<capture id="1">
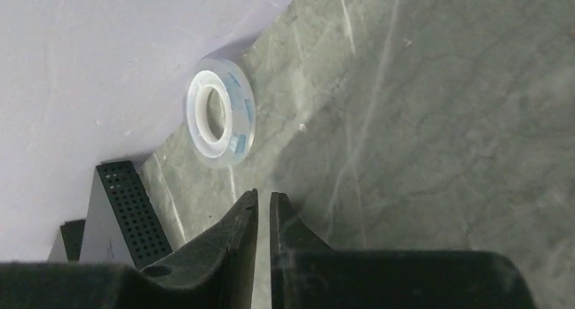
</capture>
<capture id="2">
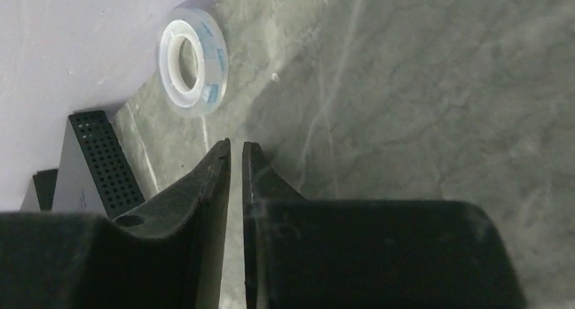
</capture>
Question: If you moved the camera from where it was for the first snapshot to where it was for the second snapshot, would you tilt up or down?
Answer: down

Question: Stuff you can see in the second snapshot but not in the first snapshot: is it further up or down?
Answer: down

